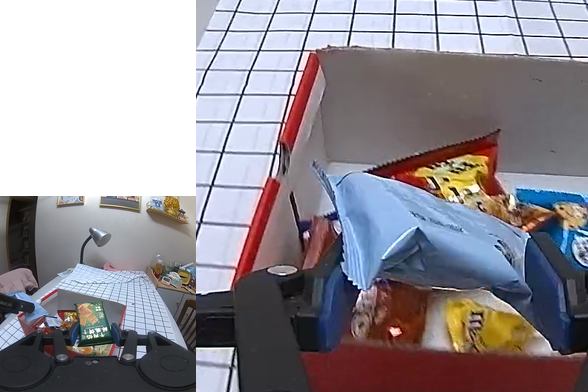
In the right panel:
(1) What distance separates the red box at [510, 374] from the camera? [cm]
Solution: The range from the camera to the red box at [510, 374] is 24.2 cm.
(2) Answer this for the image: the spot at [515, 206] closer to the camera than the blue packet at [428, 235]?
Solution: Nope
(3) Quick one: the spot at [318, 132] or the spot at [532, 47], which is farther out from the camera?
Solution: Of the spot at [532, 47] and the spot at [318, 132], the camera is farther from the spot at [532, 47].
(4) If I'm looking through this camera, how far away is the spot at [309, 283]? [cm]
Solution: Measured from the camera, the spot at [309, 283] is 10.9 cm away.
